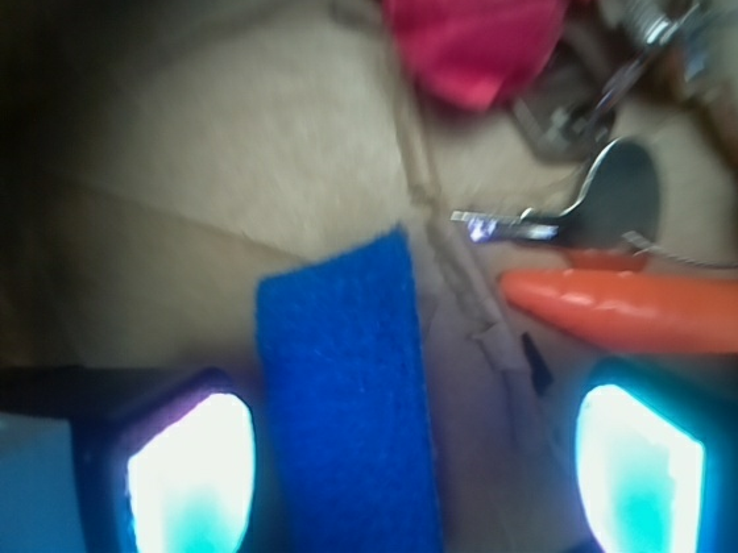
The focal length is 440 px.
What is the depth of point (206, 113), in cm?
9.1
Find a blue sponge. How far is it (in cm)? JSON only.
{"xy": [338, 321], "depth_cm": 7.4}
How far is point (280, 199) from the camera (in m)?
0.093
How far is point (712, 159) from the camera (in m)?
0.095
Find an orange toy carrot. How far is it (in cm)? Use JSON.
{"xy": [627, 312], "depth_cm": 8.6}
